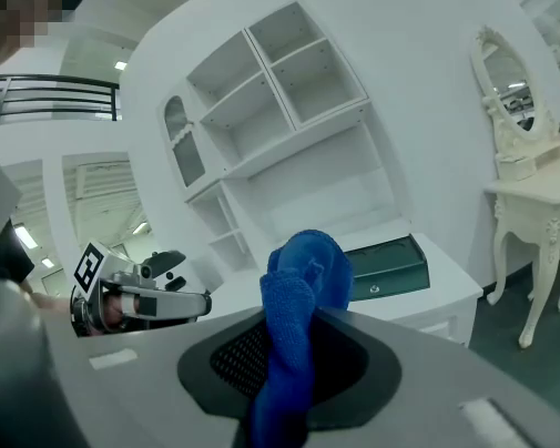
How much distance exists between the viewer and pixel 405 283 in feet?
0.962

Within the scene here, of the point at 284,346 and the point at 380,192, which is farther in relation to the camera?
the point at 380,192

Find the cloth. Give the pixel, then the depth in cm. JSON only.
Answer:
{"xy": [289, 332], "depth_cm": 7.8}

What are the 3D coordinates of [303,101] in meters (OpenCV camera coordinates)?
(0.108, -0.634, 0.749)

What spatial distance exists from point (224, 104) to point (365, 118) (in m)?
0.642

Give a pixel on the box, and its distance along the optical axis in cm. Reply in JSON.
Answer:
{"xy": [387, 266], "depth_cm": 32.2}

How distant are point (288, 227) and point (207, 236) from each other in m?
0.470

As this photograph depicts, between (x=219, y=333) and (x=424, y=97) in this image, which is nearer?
(x=219, y=333)

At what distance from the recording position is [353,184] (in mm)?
785

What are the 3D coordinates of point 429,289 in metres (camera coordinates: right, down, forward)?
(0.317, 0.143, 0.264)

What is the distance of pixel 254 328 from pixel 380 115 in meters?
0.667

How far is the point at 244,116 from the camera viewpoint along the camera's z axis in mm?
852

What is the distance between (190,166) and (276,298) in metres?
0.930

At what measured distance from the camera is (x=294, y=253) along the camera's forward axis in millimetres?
112

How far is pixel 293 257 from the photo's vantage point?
0.364 feet

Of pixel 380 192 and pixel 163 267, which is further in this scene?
pixel 163 267

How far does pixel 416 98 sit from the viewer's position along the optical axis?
48.4 centimetres

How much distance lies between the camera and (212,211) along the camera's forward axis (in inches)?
39.16

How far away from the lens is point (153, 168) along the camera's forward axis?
1343mm
